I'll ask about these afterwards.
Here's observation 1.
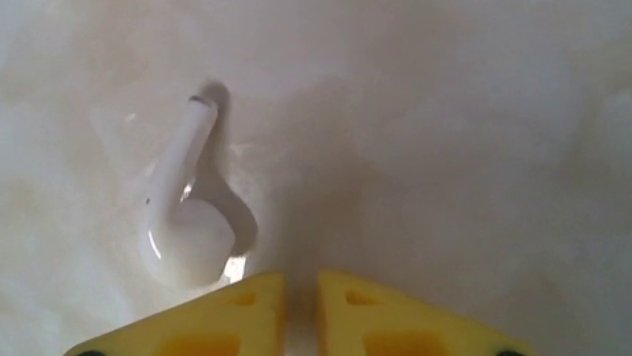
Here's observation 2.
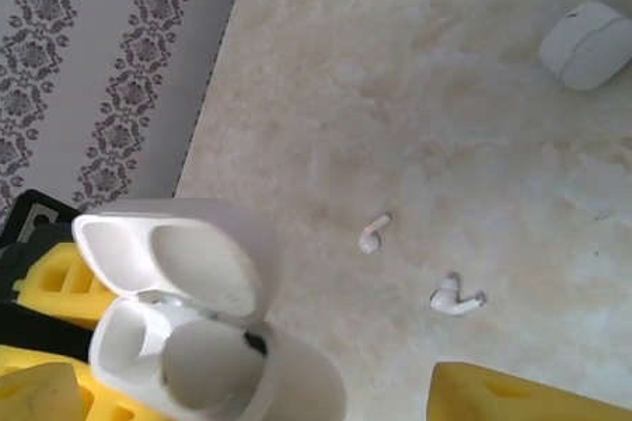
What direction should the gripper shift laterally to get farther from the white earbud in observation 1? Right
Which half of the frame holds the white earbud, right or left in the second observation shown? Right
